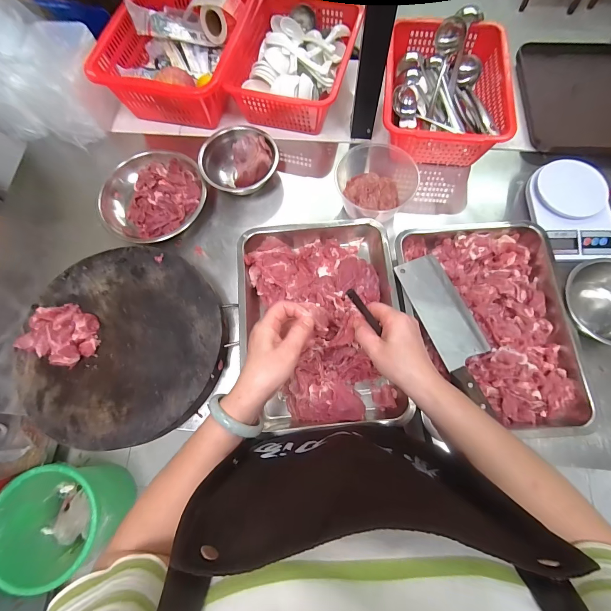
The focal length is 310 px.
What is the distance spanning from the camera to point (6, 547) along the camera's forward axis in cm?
92.2

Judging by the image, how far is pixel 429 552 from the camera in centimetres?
17.8

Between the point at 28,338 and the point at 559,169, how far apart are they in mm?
956

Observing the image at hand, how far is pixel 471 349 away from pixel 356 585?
0.384 metres

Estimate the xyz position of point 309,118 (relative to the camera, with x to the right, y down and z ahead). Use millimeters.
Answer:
(8, -372, 633)

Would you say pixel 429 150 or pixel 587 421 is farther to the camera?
pixel 429 150

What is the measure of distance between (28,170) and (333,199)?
0.657 m

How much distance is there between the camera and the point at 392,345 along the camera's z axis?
1.052ft

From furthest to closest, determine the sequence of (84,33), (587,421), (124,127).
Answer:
(124,127) → (84,33) → (587,421)

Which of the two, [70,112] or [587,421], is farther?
[70,112]

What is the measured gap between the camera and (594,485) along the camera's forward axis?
1169 millimetres

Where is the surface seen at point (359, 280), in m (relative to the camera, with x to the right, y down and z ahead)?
(0.094, -0.042, 0.535)

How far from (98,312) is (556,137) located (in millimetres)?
942

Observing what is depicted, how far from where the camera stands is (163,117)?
0.667m

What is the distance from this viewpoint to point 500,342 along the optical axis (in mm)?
459

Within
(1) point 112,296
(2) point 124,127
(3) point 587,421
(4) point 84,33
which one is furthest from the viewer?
(2) point 124,127

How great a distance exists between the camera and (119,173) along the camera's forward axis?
0.607 meters

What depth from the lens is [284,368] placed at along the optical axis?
329mm

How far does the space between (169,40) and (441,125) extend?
0.596m

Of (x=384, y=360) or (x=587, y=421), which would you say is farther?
(x=587, y=421)

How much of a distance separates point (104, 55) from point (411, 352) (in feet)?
2.564

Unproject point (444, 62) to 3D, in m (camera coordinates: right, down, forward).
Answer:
(0.282, -0.491, 0.640)

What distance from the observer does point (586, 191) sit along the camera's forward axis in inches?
21.91
